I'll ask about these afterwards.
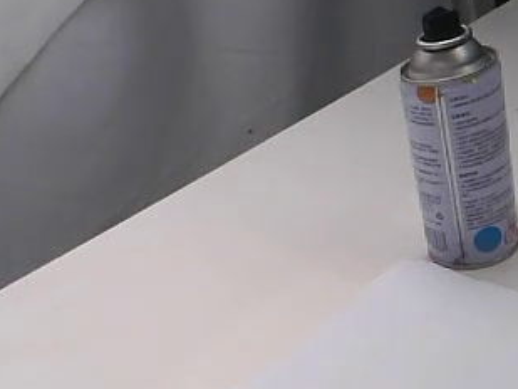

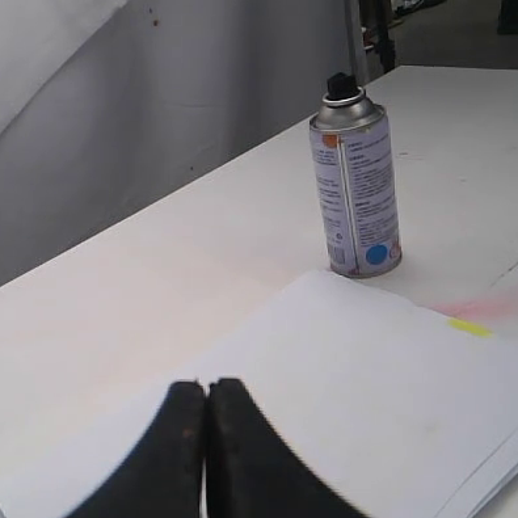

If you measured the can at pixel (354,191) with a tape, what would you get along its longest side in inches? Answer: 6.4
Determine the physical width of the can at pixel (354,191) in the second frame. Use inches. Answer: 2.3
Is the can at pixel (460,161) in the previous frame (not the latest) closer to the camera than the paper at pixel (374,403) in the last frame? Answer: No
